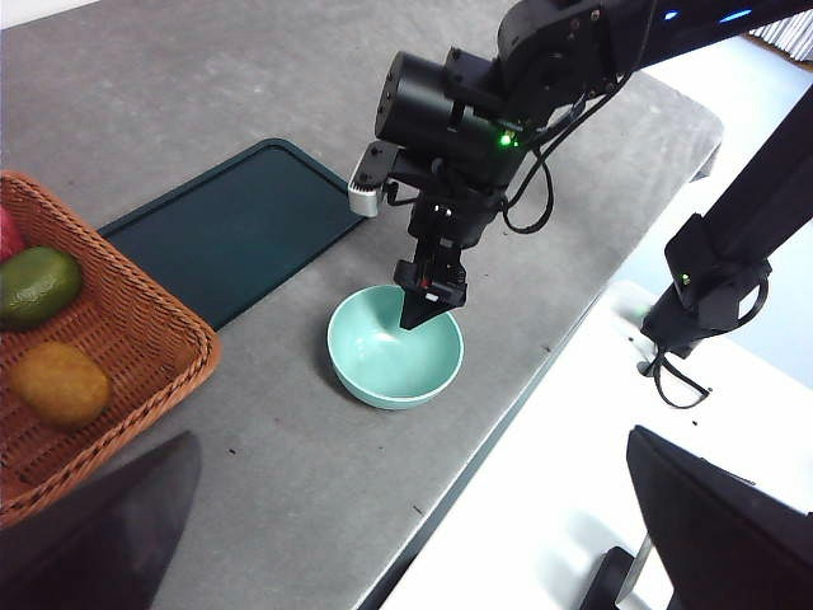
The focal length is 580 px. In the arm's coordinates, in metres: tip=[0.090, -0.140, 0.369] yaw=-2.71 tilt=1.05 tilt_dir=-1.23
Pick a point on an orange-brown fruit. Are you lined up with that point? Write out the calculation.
Orange-brown fruit: pixel (57, 383)
Where the gripper would land if lowered straight down: below the image
Error right in the image ≈ -0.223 m
Error up in the image ≈ 0.172 m
Image right, in the arm's axes = (cos(yaw), sin(yaw)) = (cos(-2.71), sin(-2.71)) = (-0.908, -0.418)
Image up, in the arm's axes = (-sin(yaw), cos(yaw)) = (0.418, -0.908)
Move = error right × image right + error up × image up = -0.223 × (-0.908, -0.418) + 0.172 × (0.418, -0.908) = (0.274, -0.063) m
Goal = tip + move = (0.090, -0.140) + (0.274, -0.063) = (0.364, -0.203) m
Distance to move = √(0.274² + (-0.063)²) = 0.281 m
Lined up (within 0.02 m)? 0.281 ≥ 0.02, so no
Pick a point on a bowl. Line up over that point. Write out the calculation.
Bowl: pixel (382, 369)
Where the gripper would land if lowered straight down: below the image
Error right in the image ≈ 0.018 m
Error up in the image ≈ 0.244 m
Image right, in the arm's axes = (cos(yaw), sin(yaw)) = (cos(-2.71), sin(-2.71)) = (-0.908, -0.418)
Image up, in the arm's axes = (-sin(yaw), cos(yaw)) = (0.418, -0.908)
Move = error right × image right + error up × image up = 0.018 × (-0.908, -0.418) + 0.244 × (0.418, -0.908) = (0.086, -0.229) m
Goal = tip + move = (0.090, -0.140) + (0.086, -0.229) = (0.176, -0.369) m
Distance to move = √(0.086² + (-0.229)²) = 0.245 m
Already lined up (within 0.02 m)? 0.245 ≥ 0.02, so no
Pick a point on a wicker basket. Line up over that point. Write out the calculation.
Wicker basket: pixel (141, 331)
Where the gripper would land if lowered straight down: below the image
Error right in the image ≈ -0.191 m
Error up in the image ≈ 0.242 m
Image right, in the arm's axes = (cos(yaw), sin(yaw)) = (cos(-2.71), sin(-2.71)) = (-0.908, -0.418)
Image up, in the arm's axes = (-sin(yaw), cos(yaw)) = (0.418, -0.908)
Move = error right × image right + error up × image up = -0.191 × (-0.908, -0.418) + 0.242 × (0.418, -0.908) = (0.275, -0.140) m
Goal = tip + move = (0.090, -0.140) + (0.275, -0.140) = (0.365, -0.280) m
Distance to move = √(0.275² + (-0.140)²) = 0.309 m
Already lined up (within 0.02 m)? 0.309 ≥ 0.02, so no
